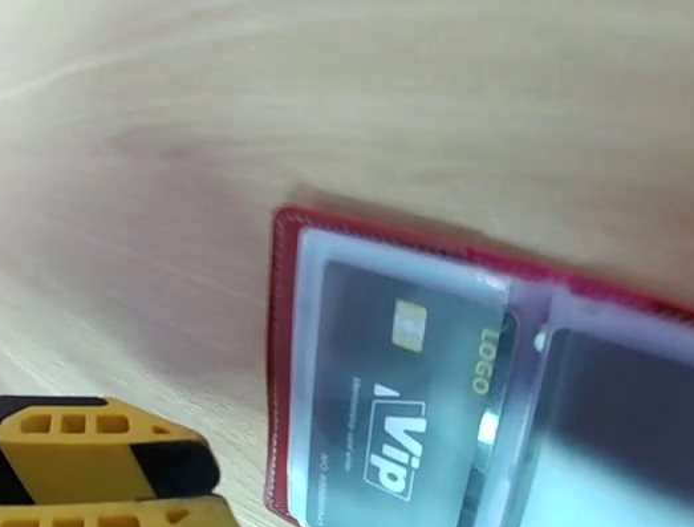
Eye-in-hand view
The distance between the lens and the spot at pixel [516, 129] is 12 centimetres.
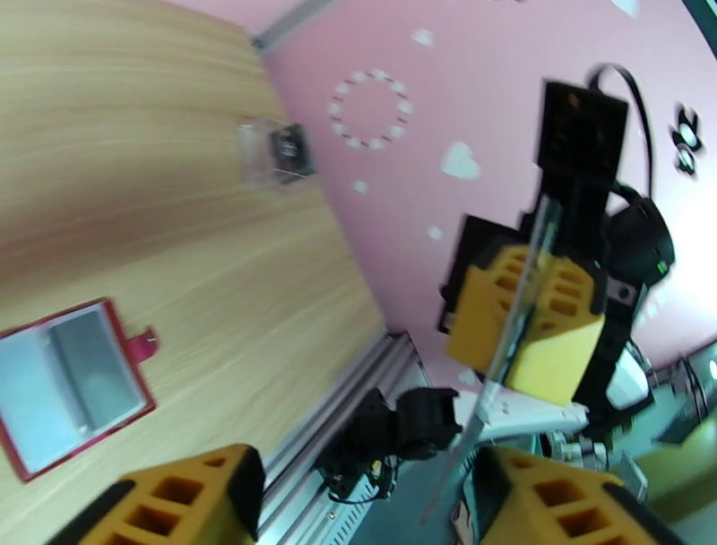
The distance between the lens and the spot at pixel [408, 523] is 51 centimetres.
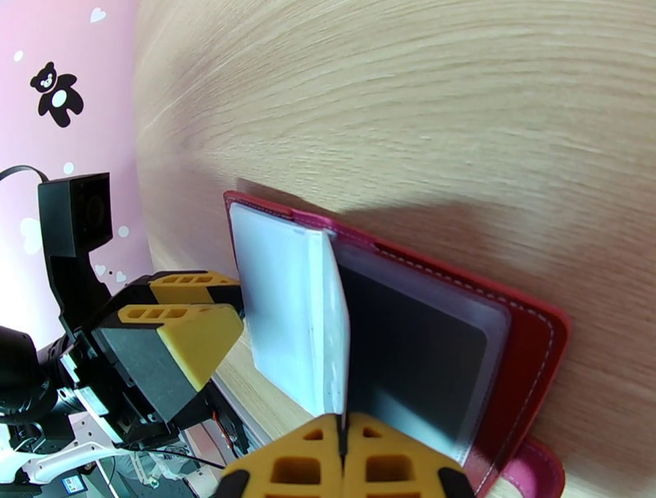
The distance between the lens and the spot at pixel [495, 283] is 7 centimetres.
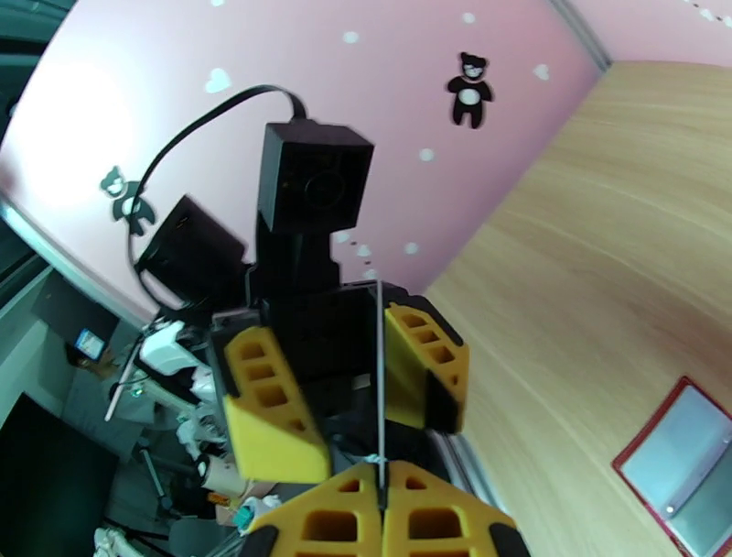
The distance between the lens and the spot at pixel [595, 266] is 41 centimetres.
